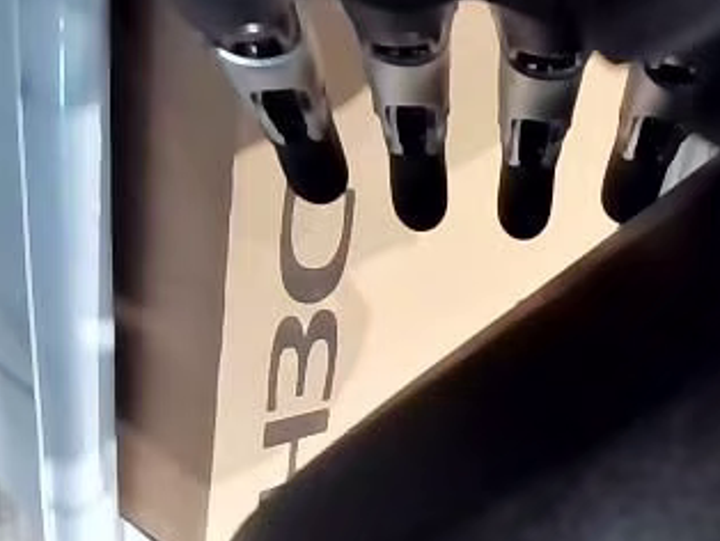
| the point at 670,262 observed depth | 9.3 centimeters |
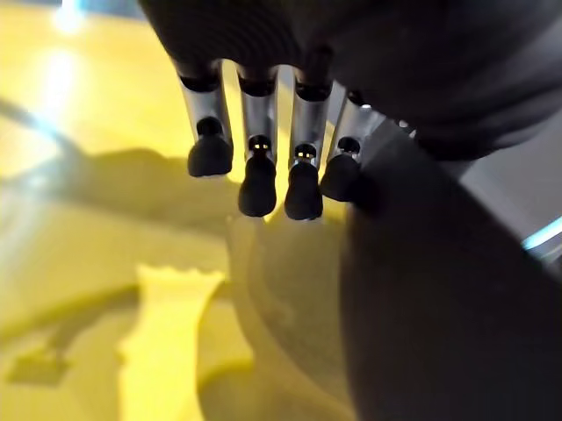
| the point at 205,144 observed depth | 10.5 centimeters |
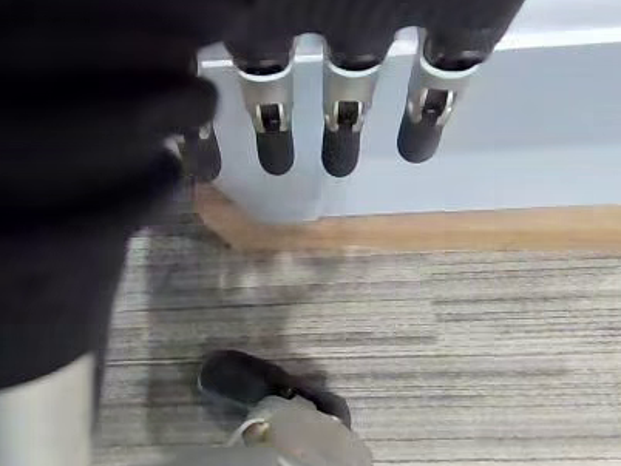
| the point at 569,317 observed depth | 60.4 centimeters |
